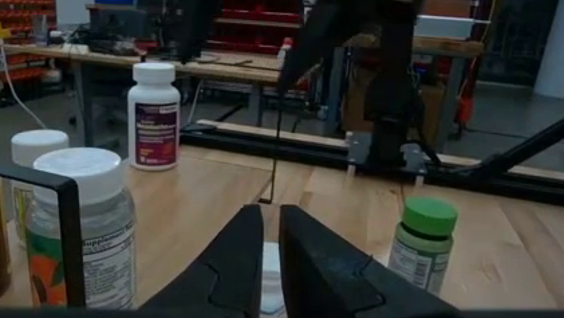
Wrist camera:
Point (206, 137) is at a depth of 32in.
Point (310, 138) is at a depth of 34in.
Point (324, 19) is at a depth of 10in.
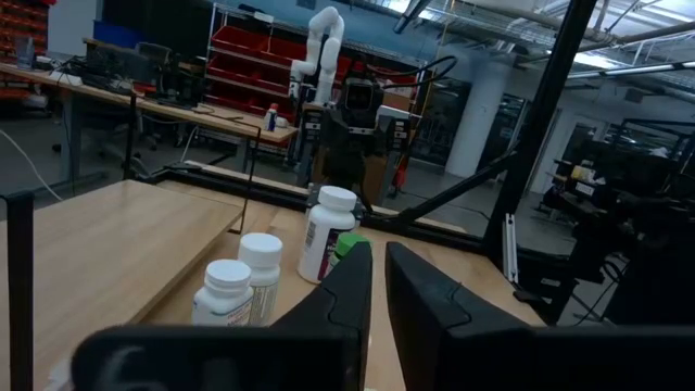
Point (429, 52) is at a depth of 174in.
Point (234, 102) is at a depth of 138in.
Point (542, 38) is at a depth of 161in.
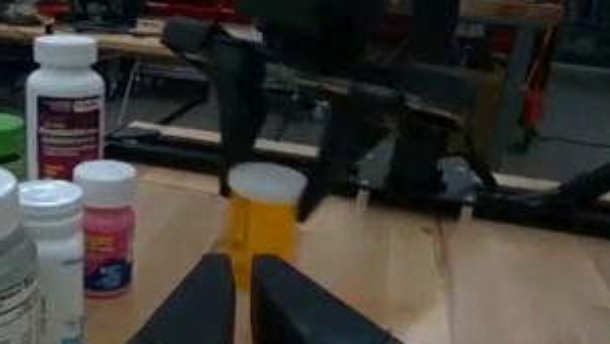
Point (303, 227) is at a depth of 26in.
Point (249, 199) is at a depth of 15in.
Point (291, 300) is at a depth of 3in.
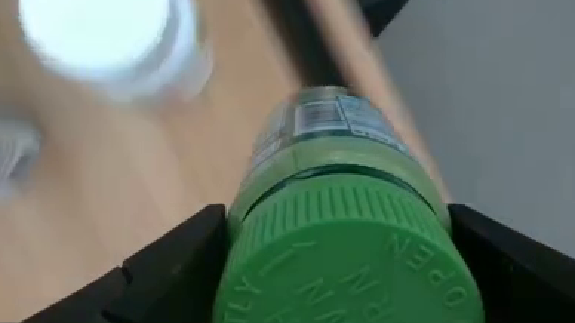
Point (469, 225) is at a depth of 4in.
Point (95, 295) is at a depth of 3in.
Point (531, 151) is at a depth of 36in.
